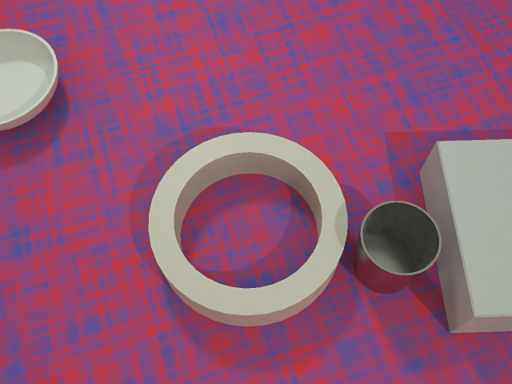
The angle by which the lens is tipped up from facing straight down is 27°.
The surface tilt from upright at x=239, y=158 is 0°.
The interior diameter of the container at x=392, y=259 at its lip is 0.035 m.
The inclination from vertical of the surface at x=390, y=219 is 4°.
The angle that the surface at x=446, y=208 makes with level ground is 90°.
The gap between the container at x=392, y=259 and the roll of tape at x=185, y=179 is 0.005 m.
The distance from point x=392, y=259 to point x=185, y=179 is 0.117 m.
